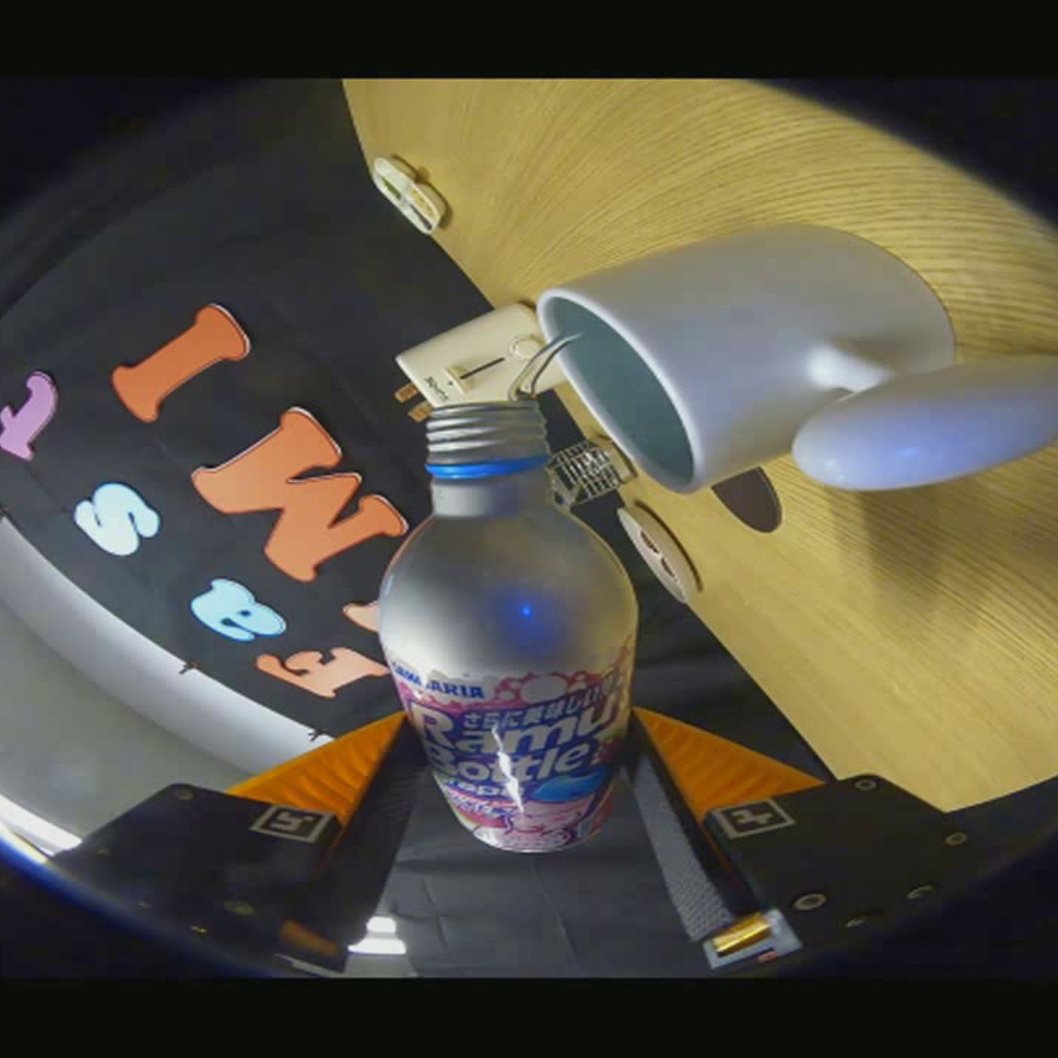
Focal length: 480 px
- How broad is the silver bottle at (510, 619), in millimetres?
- Around 60 mm across.
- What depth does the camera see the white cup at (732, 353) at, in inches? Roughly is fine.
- Roughly 4 in.
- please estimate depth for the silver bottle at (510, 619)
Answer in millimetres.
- It's 99 mm away.
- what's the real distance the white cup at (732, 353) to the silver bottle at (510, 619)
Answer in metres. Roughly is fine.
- About 0.08 m apart.
